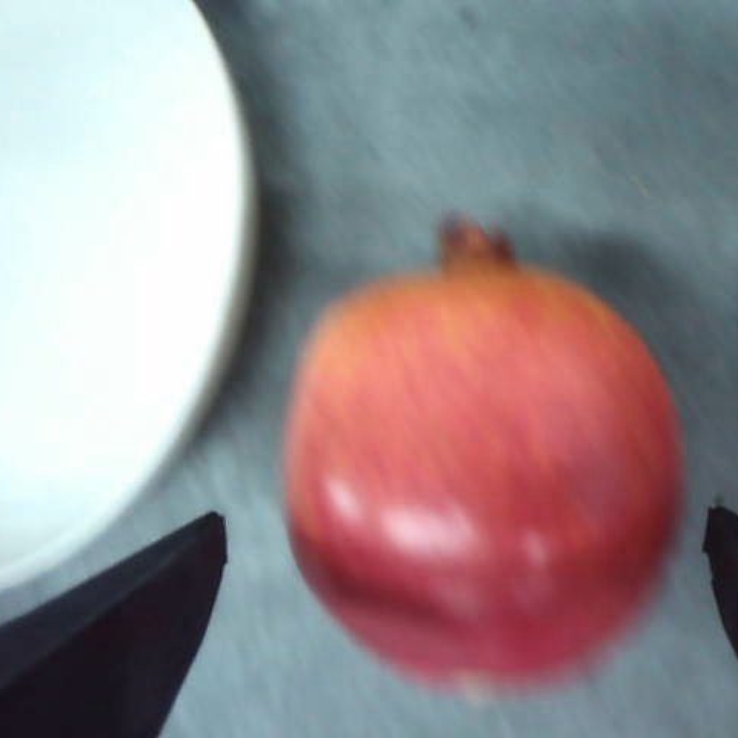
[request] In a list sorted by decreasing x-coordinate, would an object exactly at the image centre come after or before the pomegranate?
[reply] after
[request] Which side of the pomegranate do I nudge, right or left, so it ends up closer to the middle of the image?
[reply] right
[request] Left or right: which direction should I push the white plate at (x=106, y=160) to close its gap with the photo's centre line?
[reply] right
